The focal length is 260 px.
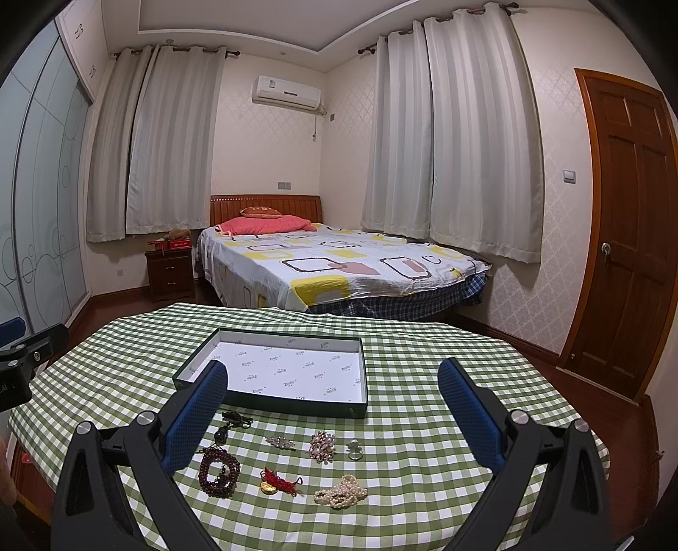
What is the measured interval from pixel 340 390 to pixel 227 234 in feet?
6.774

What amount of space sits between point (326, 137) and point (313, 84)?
0.813 meters

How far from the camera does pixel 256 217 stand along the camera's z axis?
2372mm

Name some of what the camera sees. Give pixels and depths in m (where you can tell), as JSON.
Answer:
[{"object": "shallow dark-green box", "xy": [270, 405], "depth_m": 0.362}, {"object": "ring", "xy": [354, 450]}, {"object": "silver brooch", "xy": [280, 441], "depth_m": 0.309}, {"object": "pearl strand", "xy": [342, 496]}, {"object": "red cord charm", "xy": [280, 485]}, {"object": "dark bead bracelet", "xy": [219, 473]}]

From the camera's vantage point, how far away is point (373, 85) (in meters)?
2.067

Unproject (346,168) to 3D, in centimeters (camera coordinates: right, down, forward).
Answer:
(17.8, -137.0, 267.0)

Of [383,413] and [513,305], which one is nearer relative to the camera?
[383,413]

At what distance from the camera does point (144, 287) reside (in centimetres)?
217.1

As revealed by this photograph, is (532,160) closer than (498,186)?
Yes

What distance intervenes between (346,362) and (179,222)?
95.05 inches

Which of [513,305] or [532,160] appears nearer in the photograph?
[532,160]

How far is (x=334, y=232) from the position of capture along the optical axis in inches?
96.04

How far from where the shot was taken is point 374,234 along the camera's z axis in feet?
7.815

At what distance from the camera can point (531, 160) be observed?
106.6cm

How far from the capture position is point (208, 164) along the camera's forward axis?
2.162 metres

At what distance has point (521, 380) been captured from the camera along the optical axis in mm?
422

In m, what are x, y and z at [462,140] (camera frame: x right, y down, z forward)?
(0.938, -1.071, 1.448)

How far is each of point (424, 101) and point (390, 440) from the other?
2.260 m
